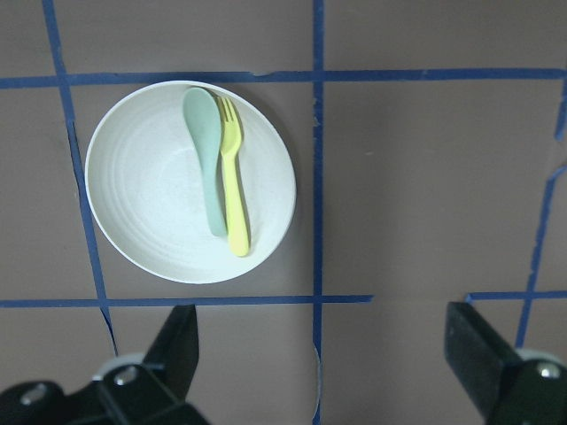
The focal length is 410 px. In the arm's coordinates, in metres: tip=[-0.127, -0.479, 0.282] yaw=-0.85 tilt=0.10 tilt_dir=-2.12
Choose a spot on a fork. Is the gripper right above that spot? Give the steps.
Fork: at (239, 243)
Spot straight below the gripper: (299, 169)
Error right in the image ≈ -0.063 m
Error up in the image ≈ -0.071 m
Image right, in the arm's axes = (cos(yaw), sin(yaw)) = (cos(-0.85), sin(-0.85)) = (0.660, -0.751)
Image up, in the arm's axes = (-sin(yaw), cos(yaw)) = (0.751, 0.660)
Move = error right · image right + error up · image up = -0.063 · (0.660, -0.751) + (-0.071) · (0.751, 0.660) = (-0.095, 0.000) m
New position = tip + move = (-0.127, -0.479) + (-0.095, 0.000) = (-0.222, -0.479) m
Distance to move = √((-0.095)² + 0.000²) = 0.095 m
Lined up (within 0.02 m)? 0.095 ≥ 0.02, so no
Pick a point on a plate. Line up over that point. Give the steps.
Plate: at (143, 172)
Spot straight below the gripper: (299, 169)
Error right in the image ≈ -0.157 m
Error up in the image ≈ 0.001 m
Image right, in the arm's axes = (cos(yaw), sin(yaw)) = (cos(-0.85), sin(-0.85)) = (0.660, -0.751)
Image up, in the arm's axes = (-sin(yaw), cos(yaw)) = (0.751, 0.660)
Move = error right · image right + error up · image up = -0.157 · (0.660, -0.751) + 0.001 · (0.751, 0.660) = (-0.103, 0.119) m
New position = tip + move = (-0.127, -0.479) + (-0.103, 0.119) = (-0.230, -0.360) m
Distance to move = √((-0.103)² + 0.119²) = 0.157 m
Lined up before moving (within 0.02 m)? 0.157 ≥ 0.02, so no
